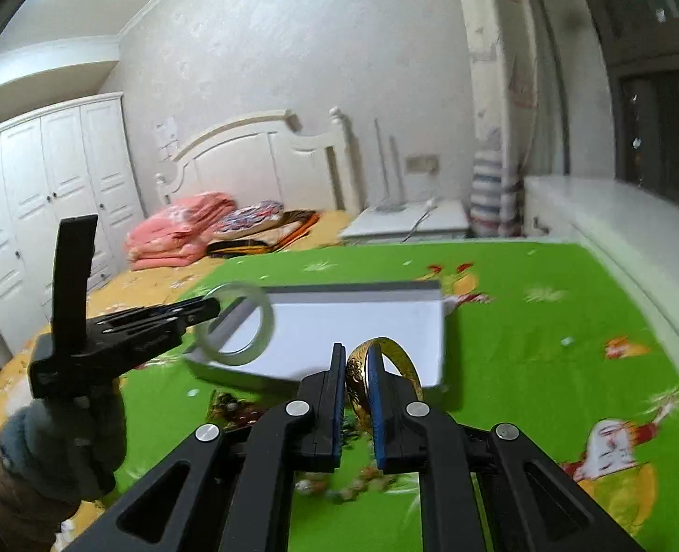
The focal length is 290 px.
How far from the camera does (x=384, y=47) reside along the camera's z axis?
1.086 meters

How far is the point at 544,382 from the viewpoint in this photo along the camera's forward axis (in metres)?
0.201

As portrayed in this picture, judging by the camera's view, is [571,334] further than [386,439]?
Yes

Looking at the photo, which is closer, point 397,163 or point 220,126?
point 397,163

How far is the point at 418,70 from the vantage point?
109.5 cm

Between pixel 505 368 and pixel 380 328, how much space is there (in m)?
0.149

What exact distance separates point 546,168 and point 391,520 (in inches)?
40.07

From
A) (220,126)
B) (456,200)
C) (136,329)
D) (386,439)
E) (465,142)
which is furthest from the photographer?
(220,126)

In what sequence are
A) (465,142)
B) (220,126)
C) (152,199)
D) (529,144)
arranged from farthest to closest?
(152,199) → (220,126) → (465,142) → (529,144)

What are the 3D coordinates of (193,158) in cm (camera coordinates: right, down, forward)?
(-100.3, -80.2, 167.6)

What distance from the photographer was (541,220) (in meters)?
0.642

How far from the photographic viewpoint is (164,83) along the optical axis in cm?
151.3

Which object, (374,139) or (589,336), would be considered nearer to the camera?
(589,336)

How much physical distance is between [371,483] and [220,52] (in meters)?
2.111

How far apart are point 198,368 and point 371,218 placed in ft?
3.717

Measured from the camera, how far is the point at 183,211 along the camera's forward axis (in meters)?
1.369

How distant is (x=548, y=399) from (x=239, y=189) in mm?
1818

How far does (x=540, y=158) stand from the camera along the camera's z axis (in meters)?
0.715

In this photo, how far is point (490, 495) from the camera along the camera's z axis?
46mm

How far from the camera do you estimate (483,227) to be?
1.027 meters

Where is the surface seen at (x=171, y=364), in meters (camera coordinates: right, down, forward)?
(-0.243, 0.124, 0.352)

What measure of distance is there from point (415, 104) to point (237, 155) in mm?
1057

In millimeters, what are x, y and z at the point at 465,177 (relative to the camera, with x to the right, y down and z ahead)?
(618, -492, 1284)
